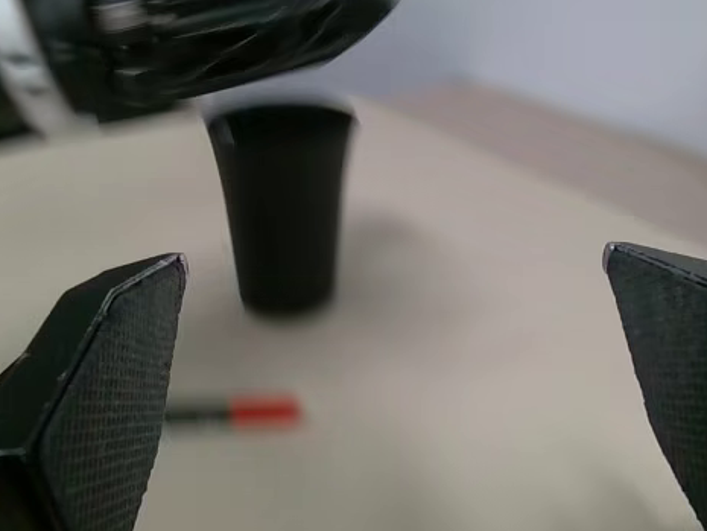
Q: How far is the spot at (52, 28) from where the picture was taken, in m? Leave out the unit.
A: 0.165
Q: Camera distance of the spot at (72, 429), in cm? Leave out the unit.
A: 6.2
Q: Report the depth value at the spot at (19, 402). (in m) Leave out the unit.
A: 0.060
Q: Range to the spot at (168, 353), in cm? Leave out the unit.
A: 9.3
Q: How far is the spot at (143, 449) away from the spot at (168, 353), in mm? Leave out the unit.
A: 17
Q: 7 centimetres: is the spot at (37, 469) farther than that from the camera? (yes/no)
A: No.
